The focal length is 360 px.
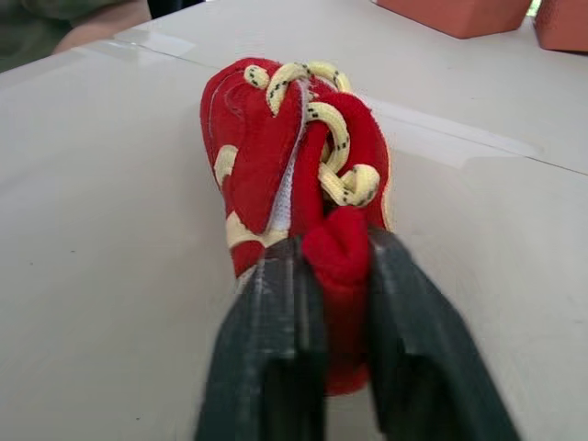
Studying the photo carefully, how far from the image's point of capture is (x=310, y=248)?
7.3 centimetres

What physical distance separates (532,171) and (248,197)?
0.582 feet

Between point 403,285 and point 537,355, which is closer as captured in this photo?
point 403,285

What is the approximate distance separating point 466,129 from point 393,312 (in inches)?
7.94

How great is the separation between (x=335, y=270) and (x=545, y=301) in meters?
0.11

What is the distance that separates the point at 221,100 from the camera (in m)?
0.14

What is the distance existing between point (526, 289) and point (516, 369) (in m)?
0.04

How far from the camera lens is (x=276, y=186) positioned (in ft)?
0.31

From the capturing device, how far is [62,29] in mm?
352

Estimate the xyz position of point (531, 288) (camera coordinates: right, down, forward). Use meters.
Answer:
(0.089, 0.027, 0.135)

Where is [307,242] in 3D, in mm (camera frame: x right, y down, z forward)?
(2, 5, 75)

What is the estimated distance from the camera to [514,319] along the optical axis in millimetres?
124

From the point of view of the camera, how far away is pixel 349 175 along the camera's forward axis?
0.10 m

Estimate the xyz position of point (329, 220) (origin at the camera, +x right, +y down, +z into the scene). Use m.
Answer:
(0.008, 0.000, 0.082)

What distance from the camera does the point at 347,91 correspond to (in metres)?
0.12

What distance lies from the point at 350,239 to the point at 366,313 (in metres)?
0.01

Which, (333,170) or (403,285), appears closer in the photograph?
(403,285)

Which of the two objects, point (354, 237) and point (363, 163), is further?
point (363, 163)

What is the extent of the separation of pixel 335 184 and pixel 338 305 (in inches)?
1.35

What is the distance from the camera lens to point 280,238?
0.305 ft

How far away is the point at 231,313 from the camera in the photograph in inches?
2.51
